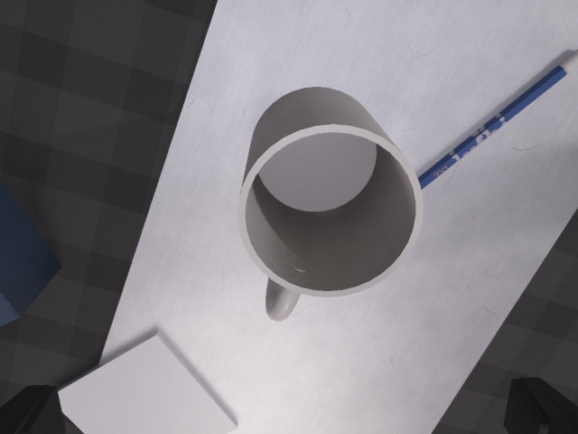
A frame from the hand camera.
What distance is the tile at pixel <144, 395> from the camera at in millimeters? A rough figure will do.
358
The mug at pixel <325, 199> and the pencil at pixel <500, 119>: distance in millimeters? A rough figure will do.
106
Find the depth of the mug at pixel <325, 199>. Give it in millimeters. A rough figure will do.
308
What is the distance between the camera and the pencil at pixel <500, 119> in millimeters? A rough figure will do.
289
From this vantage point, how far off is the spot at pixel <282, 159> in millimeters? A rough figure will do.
298
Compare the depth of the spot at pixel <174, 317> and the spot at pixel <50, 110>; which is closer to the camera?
spot at pixel <50, 110>
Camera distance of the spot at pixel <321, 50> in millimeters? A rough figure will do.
280
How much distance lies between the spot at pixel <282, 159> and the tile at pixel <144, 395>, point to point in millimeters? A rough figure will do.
190
